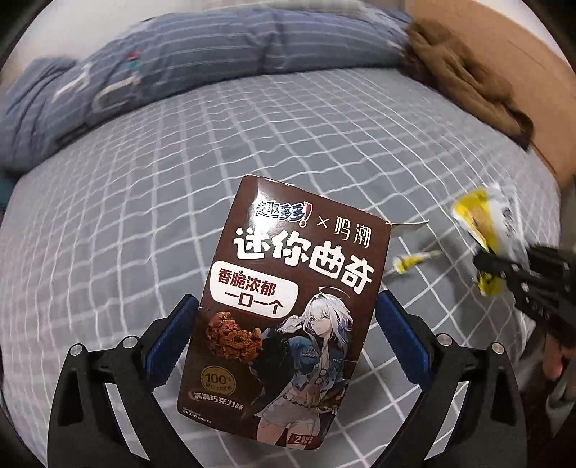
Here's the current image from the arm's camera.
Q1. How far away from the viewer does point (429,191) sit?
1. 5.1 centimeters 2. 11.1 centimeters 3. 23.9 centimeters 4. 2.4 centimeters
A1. 3.

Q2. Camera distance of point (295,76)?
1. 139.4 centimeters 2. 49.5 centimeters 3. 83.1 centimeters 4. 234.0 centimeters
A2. 2.

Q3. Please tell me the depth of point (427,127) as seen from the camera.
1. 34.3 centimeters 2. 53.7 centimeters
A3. 1.

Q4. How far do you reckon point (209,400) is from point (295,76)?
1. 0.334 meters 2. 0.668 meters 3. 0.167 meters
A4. 2.

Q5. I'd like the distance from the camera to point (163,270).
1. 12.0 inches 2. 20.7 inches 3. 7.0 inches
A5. 3.

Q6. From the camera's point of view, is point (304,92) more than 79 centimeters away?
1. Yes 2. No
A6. 2.

